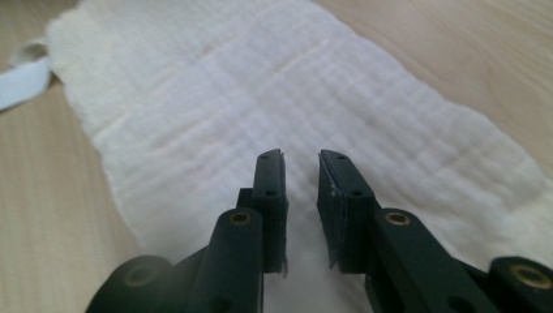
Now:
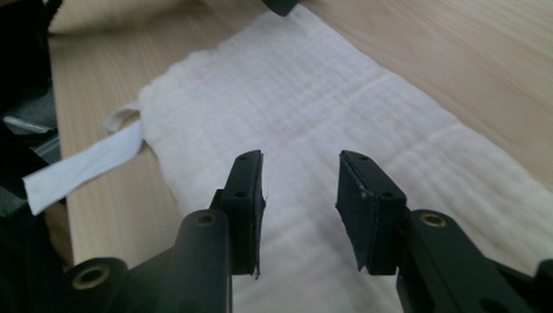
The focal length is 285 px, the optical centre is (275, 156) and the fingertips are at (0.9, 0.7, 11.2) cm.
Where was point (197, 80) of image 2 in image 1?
[110, 11]
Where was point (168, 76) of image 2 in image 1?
[79, 9]
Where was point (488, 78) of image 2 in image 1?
[427, 23]
